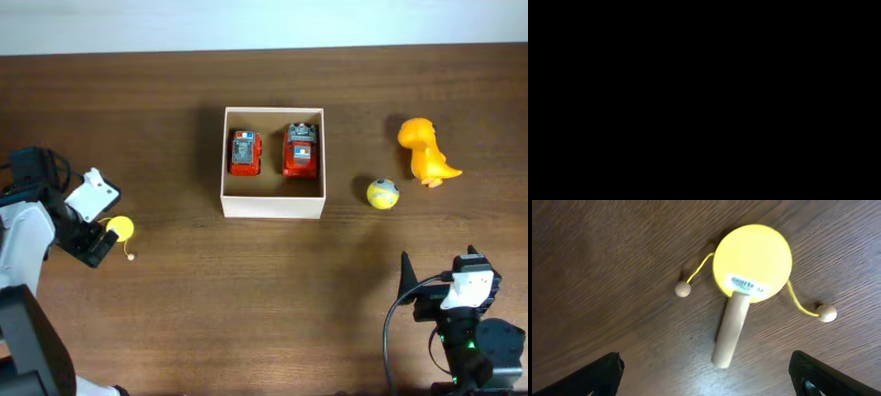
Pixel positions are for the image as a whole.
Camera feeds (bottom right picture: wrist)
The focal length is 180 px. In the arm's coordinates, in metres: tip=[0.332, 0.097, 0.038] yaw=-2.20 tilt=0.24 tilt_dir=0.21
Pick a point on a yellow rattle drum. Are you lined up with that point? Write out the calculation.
Yellow rattle drum: at (753, 260)
Going straight down, the gripper lands at: (716, 322)
Offset right in the picture: about 0.023 m
Offset up in the picture: about 0.050 m
Picture right, in the arm's axes = (cos(yaw), sin(yaw)) = (cos(-2.20), sin(-2.20)) = (-0.589, -0.808)
Picture up, in the arm's axes = (-sin(yaw), cos(yaw)) = (0.808, -0.589)
Move = offset right * picture right + offset up * picture up = 0.023 * (-0.589, -0.808) + 0.050 * (0.808, -0.589) = (0.027, -0.048) m
Target = tip + move = (0.332, 0.097) + (0.027, -0.048) = (0.359, 0.049) m
Length of the move = sqrt(0.027^2 + (-0.048)^2) = 0.055 m
Lined up (within 0.02 m)? 0.055 >= 0.02, so no
